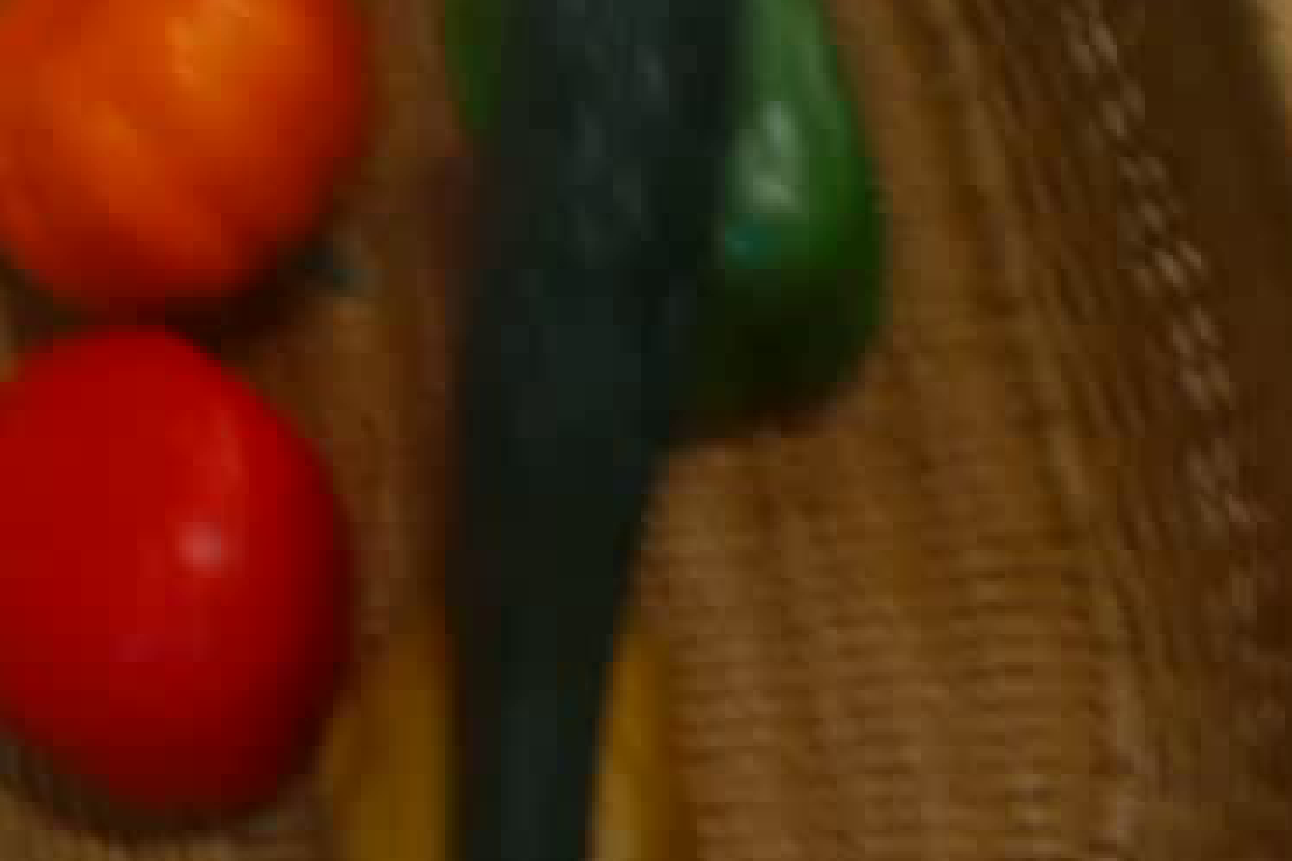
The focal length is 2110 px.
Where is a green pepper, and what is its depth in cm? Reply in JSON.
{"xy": [789, 316], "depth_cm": 34.3}
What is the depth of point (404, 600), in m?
0.383
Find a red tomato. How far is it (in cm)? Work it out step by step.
Position in the image: (134, 554)
Edges: (22, 734), (268, 407)
Span in pixels = √((268 − 22)² + (734 − 407)²) = 409 px
True span ≈ 6.5 cm
Distance from the camera = focal length × true span ÷ span in pixels = 2110 × 6.5 ÷ 409 = 33.5 cm
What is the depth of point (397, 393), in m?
0.396
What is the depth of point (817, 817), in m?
0.357
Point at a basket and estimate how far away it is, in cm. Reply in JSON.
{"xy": [1069, 642], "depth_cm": 35.4}
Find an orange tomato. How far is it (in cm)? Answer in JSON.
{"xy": [152, 99], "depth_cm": 34.9}
